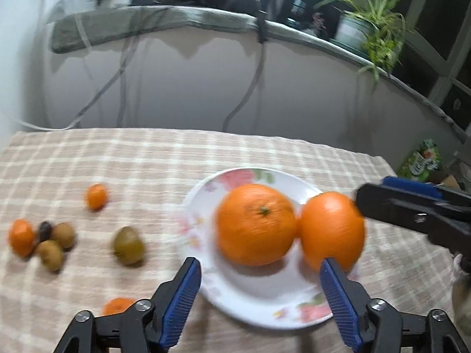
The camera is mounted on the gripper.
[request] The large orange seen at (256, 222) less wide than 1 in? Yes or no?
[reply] No
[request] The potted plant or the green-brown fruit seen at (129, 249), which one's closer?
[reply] The green-brown fruit seen at (129, 249) and the potted plant differ in depth, and the closer of them is the green-brown fruit.
